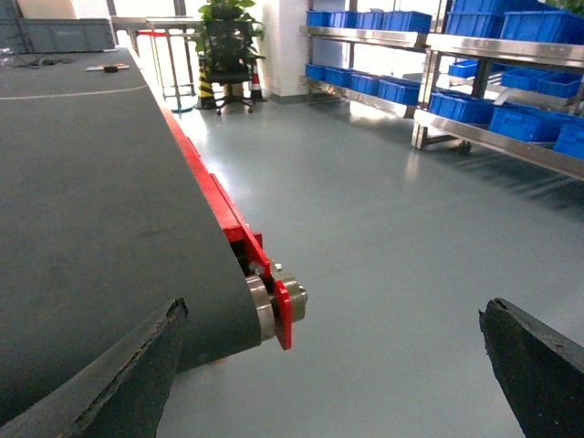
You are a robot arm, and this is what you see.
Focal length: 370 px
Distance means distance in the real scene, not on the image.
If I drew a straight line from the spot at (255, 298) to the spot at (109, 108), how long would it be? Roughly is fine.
Approximately 1.05 m.
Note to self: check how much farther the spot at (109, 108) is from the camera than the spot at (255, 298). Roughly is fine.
Roughly 0.75 m.
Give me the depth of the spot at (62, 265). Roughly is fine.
That's 0.47 m.
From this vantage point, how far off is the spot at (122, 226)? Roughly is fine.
Its depth is about 0.56 m.
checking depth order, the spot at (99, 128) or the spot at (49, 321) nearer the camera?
It looks like the spot at (49, 321) is nearer.
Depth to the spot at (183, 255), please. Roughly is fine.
The camera is 0.50 m from the spot at (183, 255).
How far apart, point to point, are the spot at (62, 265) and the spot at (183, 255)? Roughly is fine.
It's about 0.15 m.
